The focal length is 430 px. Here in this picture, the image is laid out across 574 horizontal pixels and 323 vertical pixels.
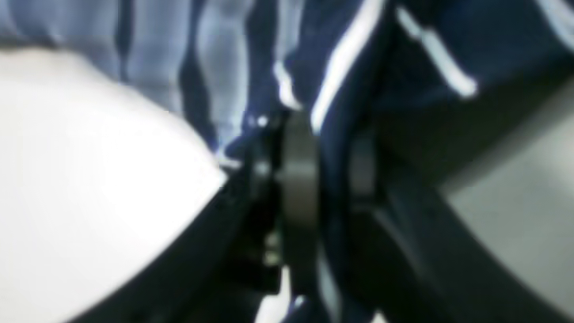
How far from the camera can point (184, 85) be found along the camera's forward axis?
15.3cm

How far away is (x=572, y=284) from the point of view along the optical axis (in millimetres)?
111

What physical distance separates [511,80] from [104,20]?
0.463ft

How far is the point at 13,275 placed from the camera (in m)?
0.202

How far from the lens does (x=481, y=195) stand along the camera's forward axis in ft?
0.386

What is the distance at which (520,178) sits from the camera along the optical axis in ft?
0.378

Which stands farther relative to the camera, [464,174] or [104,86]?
[104,86]

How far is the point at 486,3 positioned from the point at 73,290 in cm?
18.6

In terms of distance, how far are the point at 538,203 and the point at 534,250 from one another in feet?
0.044

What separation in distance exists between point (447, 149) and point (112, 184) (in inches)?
5.06

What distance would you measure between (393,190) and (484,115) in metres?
0.048

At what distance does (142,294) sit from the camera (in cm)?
6.2

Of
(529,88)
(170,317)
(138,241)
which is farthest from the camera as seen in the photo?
(138,241)

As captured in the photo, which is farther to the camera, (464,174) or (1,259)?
(1,259)

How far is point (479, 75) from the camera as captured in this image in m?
0.110

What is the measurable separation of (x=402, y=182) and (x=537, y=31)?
0.059 meters

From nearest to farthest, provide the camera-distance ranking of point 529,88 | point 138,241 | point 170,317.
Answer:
point 170,317, point 529,88, point 138,241

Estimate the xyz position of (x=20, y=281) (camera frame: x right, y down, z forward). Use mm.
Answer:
(-117, 53, 200)

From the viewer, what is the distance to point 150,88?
159 mm

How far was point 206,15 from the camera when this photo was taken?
0.490 ft

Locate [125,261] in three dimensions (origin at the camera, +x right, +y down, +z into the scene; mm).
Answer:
(-62, 39, 175)

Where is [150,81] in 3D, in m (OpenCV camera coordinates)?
(-0.048, -0.028, 0.159)
